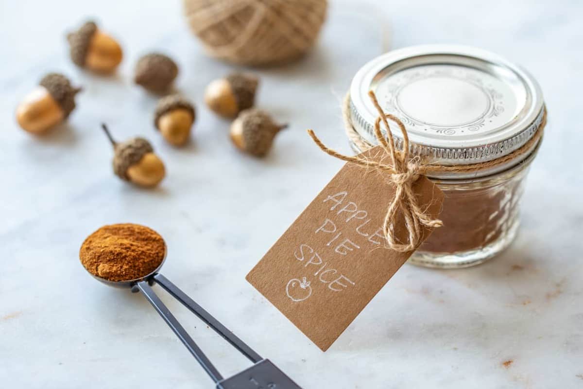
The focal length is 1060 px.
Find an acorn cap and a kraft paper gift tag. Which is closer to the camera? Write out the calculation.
Acorn cap: at (258, 131), depth ≈ 43.8 cm
Kraft paper gift tag: at (338, 251), depth ≈ 35.2 cm
Compare the depths: 35.2 < 43.8
Closer to the camera: kraft paper gift tag
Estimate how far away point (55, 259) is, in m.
0.40
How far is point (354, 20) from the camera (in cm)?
54.5
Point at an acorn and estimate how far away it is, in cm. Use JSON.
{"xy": [46, 104], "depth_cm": 45.8}
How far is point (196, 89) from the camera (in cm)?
49.7
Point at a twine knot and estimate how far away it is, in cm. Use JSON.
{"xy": [397, 178], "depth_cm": 34.1}
